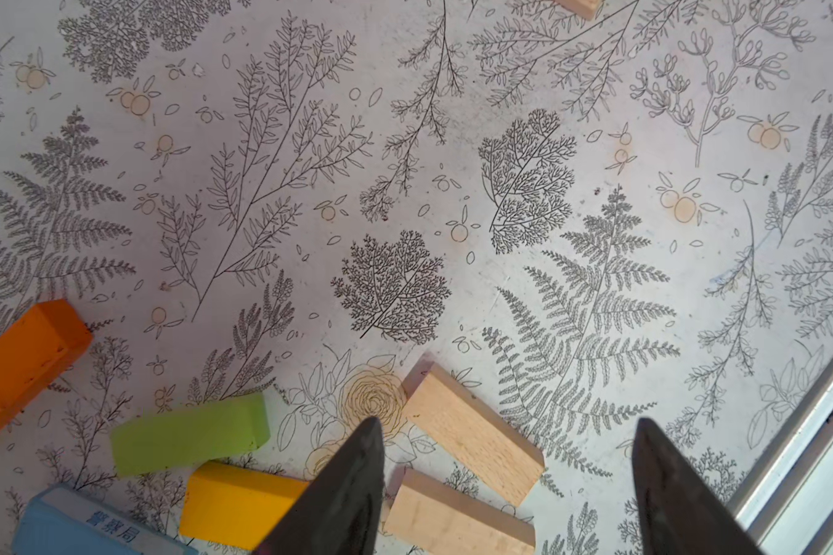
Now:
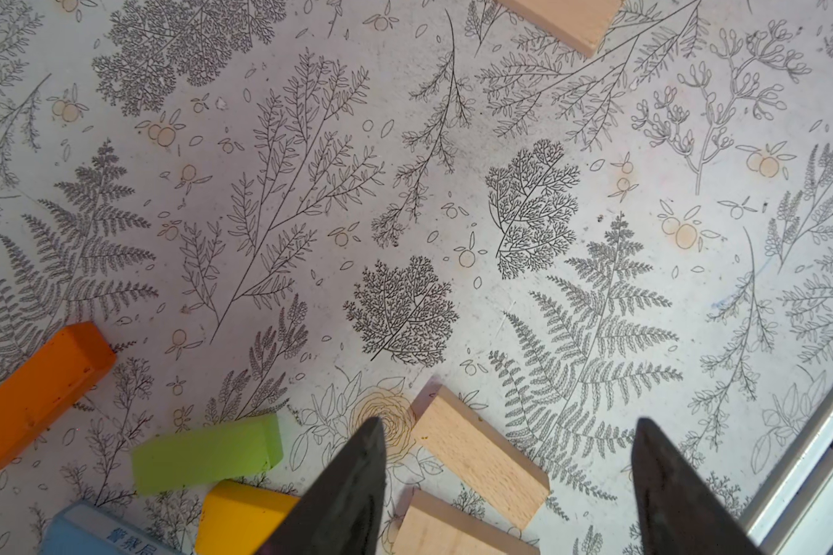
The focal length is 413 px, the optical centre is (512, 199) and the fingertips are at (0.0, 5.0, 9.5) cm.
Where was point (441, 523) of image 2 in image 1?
[434, 502]
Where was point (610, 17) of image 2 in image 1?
out of view
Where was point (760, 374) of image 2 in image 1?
[758, 349]
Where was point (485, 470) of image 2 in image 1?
[478, 448]
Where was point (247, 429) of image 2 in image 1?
[232, 409]
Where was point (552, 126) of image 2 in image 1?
[548, 95]
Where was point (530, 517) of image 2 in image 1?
[524, 494]
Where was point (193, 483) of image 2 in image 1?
[177, 465]
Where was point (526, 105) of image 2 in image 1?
[521, 73]
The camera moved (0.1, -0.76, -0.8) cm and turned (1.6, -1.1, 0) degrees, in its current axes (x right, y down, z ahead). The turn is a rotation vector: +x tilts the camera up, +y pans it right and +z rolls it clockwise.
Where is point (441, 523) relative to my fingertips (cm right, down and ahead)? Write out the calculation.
In image 1: (434, 502)
Lens distortion: small
Corrected for the turn = (434, 502) rotated by (-1.6, 1.1, 0) degrees = (441, 519)
Disparity in y = 519 - 523 = -4 px, too small to triangulate
Estimated depth ≈ 21.4 cm
Right of the camera ≈ -3.6 cm
Down from the camera ≈ 15.7 cm
Offset = (right, down, depth) - fingertips = (-3.6, 15.7, 21.4) - (0.0, 5.0, 9.5) = (-3.6, 10.7, 11.9) cm
If I closed now, would that point be between the fingertips? no
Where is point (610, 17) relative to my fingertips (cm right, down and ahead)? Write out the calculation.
In image 1: out of view, so can't triangulate
Estimated depth ≈ 21.8 cm
Right of the camera ≈ 5.2 cm
Down from the camera ≈ -9.0 cm
Offset = (right, down, depth) - fingertips = (5.2, -9.0, 21.8) - (0.0, 5.0, 9.5) = (5.2, -14.0, 12.3) cm
If I closed now, would that point be between the fingertips? no
